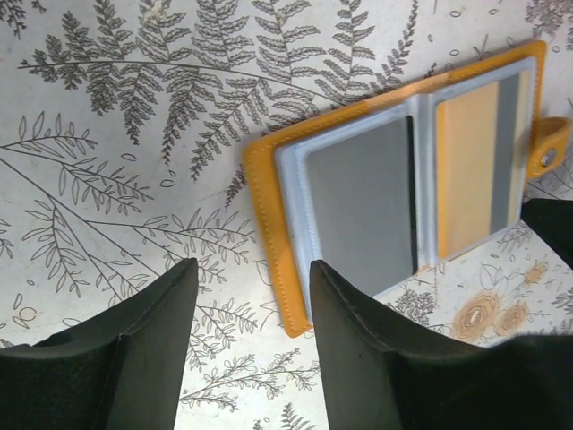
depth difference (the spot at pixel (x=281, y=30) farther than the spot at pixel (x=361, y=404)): 0.061 meters
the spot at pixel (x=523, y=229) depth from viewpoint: 0.248 meters
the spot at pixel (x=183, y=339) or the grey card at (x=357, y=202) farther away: The grey card at (x=357, y=202)
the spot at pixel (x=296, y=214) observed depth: 0.160 meters
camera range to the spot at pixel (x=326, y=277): 0.121 meters
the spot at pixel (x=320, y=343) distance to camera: 0.123 meters
